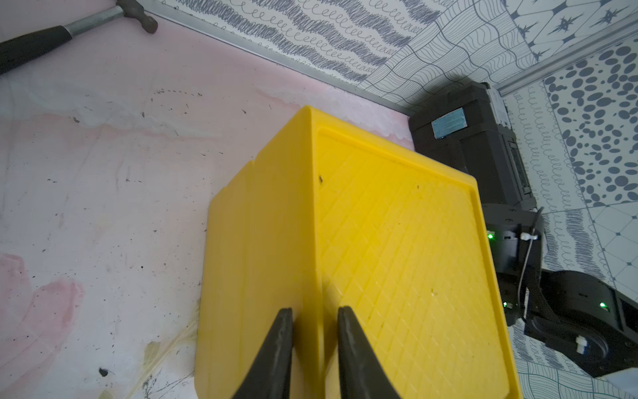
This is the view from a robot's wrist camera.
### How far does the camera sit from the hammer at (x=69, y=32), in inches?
The hammer at (x=69, y=32) sits about 9.2 inches away.

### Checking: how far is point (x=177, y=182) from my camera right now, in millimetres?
Point (x=177, y=182) sits about 267 millimetres away.

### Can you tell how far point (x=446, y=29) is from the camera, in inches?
Approximately 16.2 inches.

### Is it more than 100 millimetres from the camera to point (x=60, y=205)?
Yep

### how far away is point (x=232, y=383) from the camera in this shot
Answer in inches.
I'd say 5.6 inches.

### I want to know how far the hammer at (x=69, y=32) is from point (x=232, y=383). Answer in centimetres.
Approximately 35.4 centimetres.

